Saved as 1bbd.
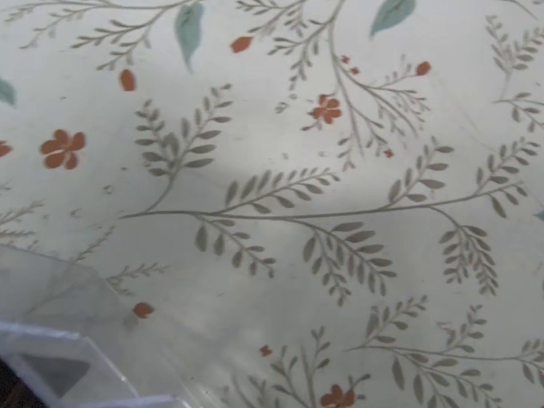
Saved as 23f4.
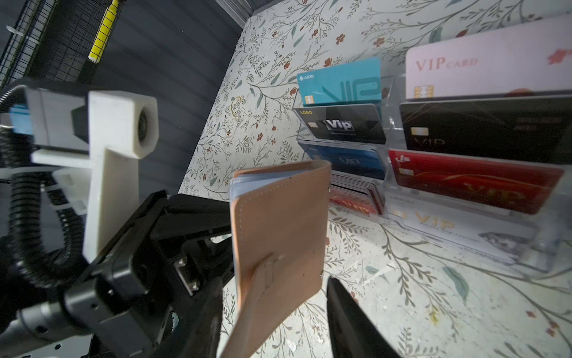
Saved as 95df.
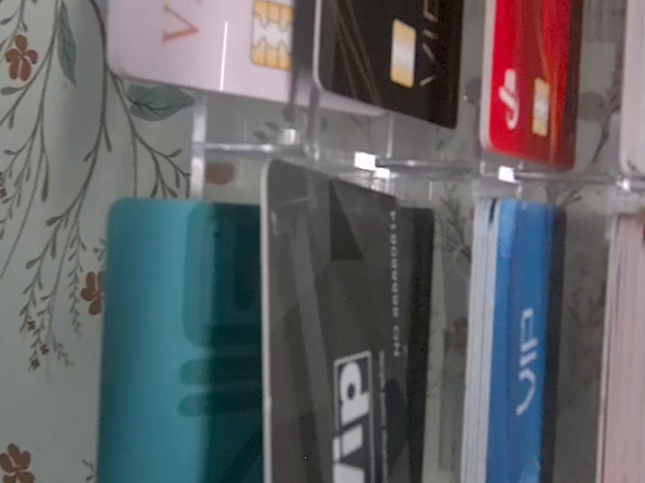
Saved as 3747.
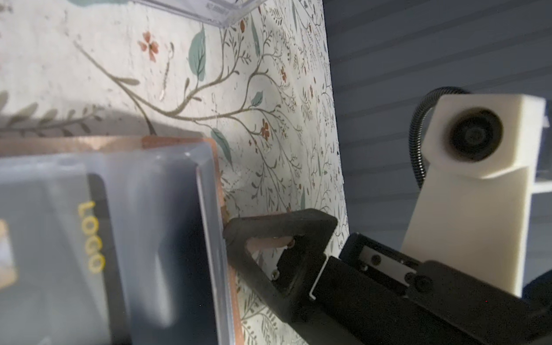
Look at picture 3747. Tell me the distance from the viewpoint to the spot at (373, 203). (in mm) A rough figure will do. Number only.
663

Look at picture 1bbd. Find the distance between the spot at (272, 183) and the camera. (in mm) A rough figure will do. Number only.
164

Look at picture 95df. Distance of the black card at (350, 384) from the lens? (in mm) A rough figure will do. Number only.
109

